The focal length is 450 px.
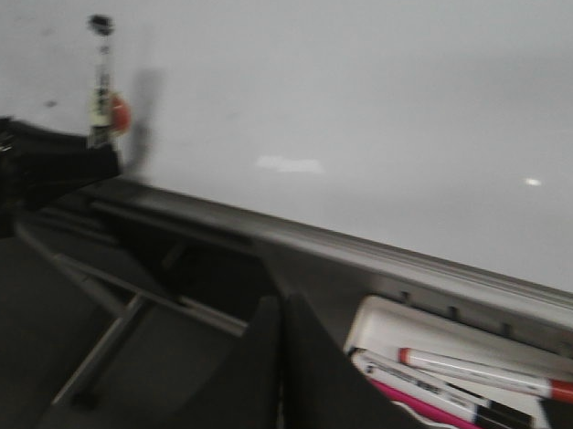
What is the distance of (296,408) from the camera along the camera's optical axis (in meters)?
0.083

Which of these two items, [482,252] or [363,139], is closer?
[482,252]

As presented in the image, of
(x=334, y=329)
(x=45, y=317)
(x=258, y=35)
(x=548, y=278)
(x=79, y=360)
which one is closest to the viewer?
(x=548, y=278)

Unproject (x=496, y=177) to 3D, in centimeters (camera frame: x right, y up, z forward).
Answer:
(11.3, 2.0, 24.1)

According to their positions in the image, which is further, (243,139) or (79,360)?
(79,360)

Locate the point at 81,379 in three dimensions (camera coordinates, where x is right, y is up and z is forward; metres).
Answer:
(-0.590, -0.475, 1.311)

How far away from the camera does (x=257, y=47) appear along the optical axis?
313mm

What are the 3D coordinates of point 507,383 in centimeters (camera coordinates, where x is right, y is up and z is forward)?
(16.8, -12.9, 34.6)

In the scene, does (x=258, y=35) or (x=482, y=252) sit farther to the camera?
(x=258, y=35)

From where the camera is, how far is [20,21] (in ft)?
1.509

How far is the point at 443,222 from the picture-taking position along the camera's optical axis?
26.0 centimetres

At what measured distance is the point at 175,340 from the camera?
1356 mm

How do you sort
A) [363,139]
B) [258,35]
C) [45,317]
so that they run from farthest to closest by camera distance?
[45,317]
[258,35]
[363,139]

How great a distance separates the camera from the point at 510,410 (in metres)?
0.336

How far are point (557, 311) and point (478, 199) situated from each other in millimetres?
69

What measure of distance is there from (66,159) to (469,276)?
0.911 feet

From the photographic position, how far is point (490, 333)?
377 millimetres

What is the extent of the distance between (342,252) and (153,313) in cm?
126.0

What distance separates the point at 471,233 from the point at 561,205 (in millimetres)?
46

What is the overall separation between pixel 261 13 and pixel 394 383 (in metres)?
0.303

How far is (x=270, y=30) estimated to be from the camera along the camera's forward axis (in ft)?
0.999

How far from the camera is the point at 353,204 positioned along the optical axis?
0.953 ft

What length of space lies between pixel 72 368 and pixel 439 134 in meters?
1.352
